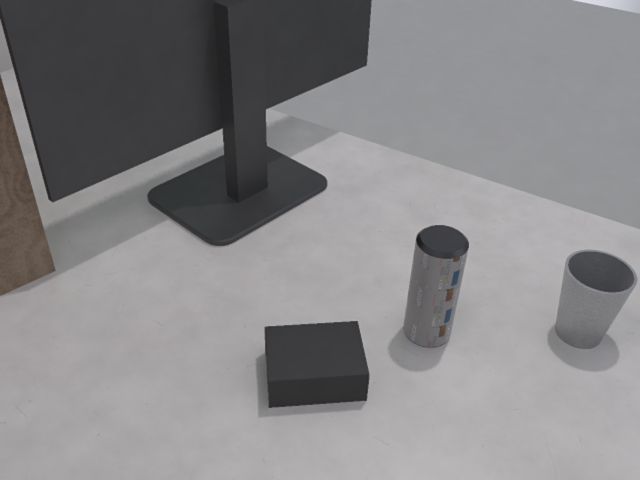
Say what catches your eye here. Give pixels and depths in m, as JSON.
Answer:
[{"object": "monitor", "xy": [177, 93], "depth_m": 0.797}, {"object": "can", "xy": [435, 285], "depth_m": 0.675}]

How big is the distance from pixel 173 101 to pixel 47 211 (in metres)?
0.262

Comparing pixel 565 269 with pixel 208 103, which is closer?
pixel 565 269

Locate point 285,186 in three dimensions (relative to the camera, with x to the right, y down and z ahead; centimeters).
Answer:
(-4.9, -7.7, 96.2)

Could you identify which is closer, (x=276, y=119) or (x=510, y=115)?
(x=276, y=119)

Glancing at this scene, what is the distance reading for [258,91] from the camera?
0.859 m

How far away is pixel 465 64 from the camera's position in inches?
145.89

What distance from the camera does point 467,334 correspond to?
752 mm

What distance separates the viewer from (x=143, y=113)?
77.3 cm

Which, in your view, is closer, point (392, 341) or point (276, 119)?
point (392, 341)

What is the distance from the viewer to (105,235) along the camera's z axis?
34.52 inches

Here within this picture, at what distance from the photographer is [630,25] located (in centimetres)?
426.4

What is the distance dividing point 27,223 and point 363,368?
415 millimetres

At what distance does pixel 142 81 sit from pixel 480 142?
2460 millimetres

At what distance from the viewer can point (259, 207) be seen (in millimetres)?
919

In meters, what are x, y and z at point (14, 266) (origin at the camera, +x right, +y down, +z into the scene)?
(-0.353, 0.031, 0.776)

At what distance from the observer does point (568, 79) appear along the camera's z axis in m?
3.584

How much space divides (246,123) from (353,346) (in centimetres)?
34.6
